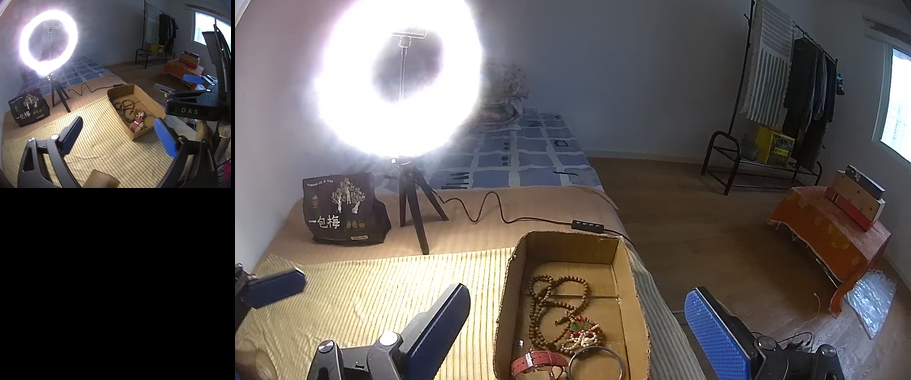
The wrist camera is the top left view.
Q1. Is the spot at pixel (144, 56) farther from the camera than the beads at (125, 106), or is it the other way around? Use a full sentence.
A1. In terms of distance to the camera, between the spot at pixel (144, 56) and the beads at (125, 106) the larger belongs to the spot at pixel (144, 56).

Q2. Which would the camera see as farther away: the spot at pixel (158, 45) or the spot at pixel (97, 96)? Use a full sentence.
A2. From the camera's viewpoint, the farther of the spot at pixel (158, 45) and the spot at pixel (97, 96) is the spot at pixel (158, 45).

Q3. How far does the spot at pixel (101, 58) lie from the point of view of this shot? Use a full sentence.
A3. Seen from the camera, the spot at pixel (101, 58) lies at a depth of 1.82 m.

